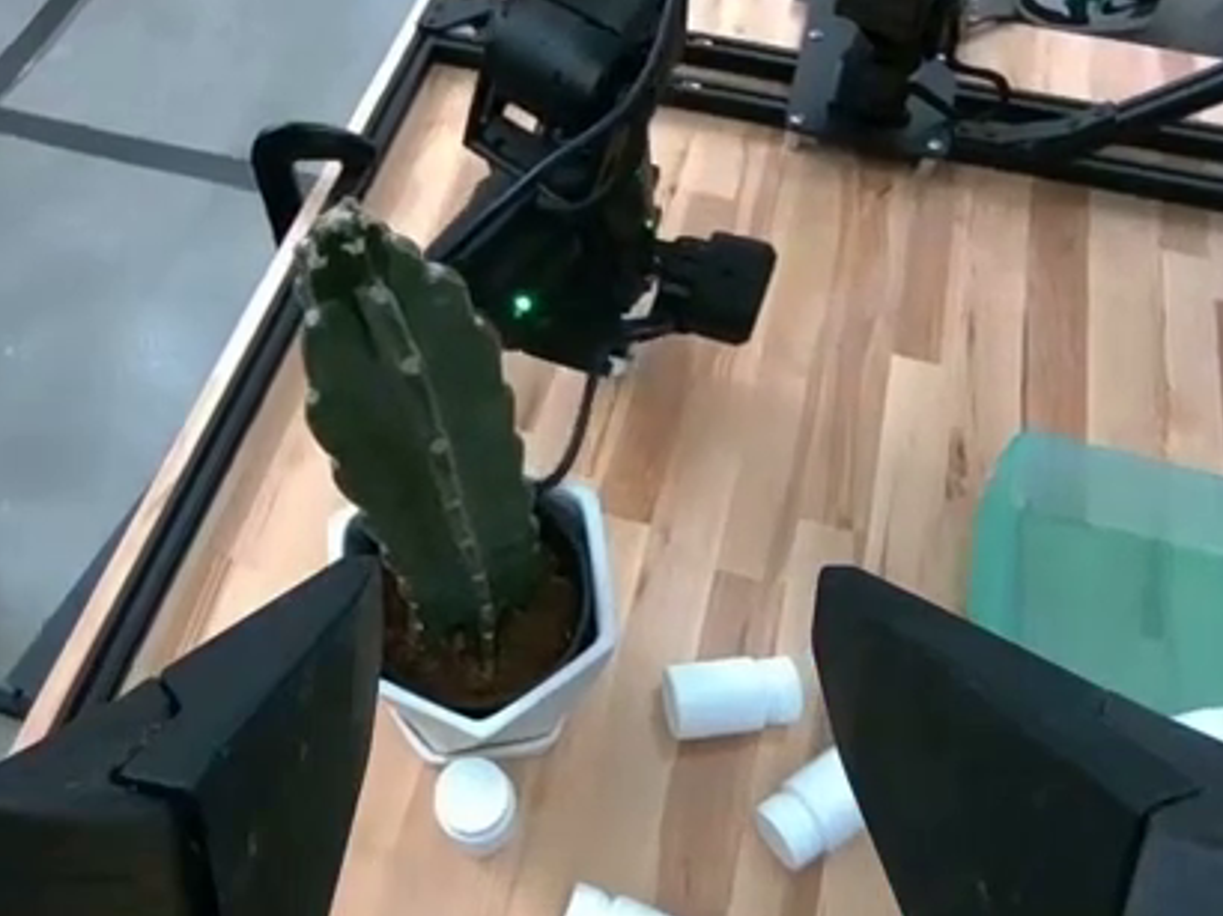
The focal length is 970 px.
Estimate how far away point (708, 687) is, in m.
0.53
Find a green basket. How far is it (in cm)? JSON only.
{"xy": [1164, 574], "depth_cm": 59.2}
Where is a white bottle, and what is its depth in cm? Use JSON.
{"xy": [729, 693], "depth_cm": 52.3}
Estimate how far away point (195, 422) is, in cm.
64.0
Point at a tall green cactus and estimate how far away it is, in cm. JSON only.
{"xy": [410, 398], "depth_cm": 30.0}
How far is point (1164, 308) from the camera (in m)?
0.70
